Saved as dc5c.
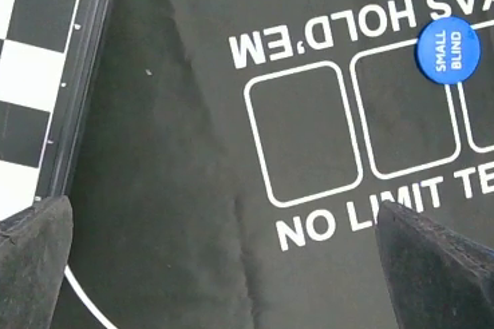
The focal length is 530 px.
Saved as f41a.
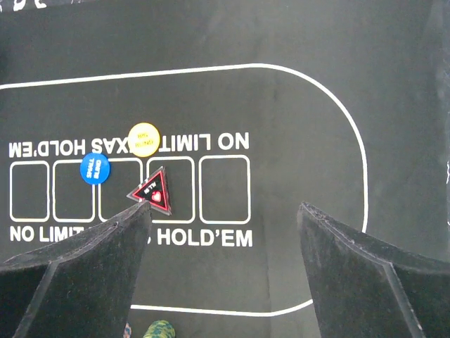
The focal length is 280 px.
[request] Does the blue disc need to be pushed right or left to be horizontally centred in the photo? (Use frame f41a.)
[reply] right
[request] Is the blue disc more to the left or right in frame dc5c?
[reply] right
